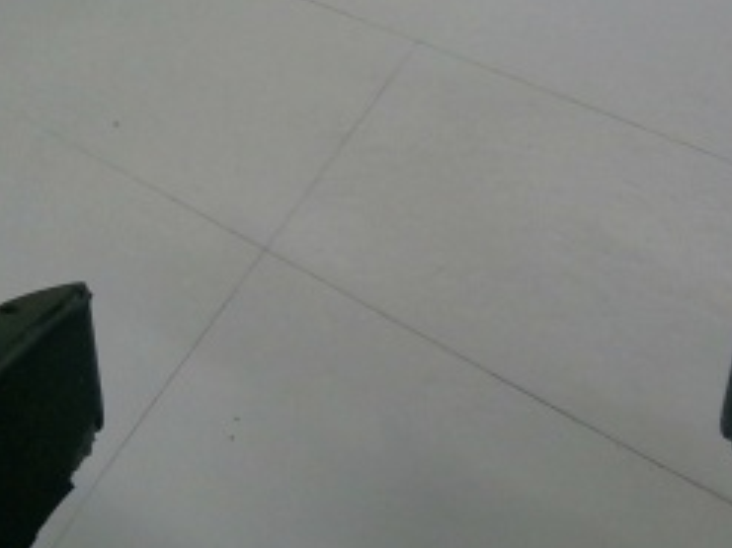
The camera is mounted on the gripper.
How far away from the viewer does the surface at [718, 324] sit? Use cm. Close to 17.6 cm.
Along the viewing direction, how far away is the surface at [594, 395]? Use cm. I'd estimate 17.1 cm.
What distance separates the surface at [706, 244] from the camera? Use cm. About 18.5 cm.
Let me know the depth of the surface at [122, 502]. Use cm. 17.0 cm, roughly.
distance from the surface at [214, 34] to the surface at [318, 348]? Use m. roughly 0.129 m
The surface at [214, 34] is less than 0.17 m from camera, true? no
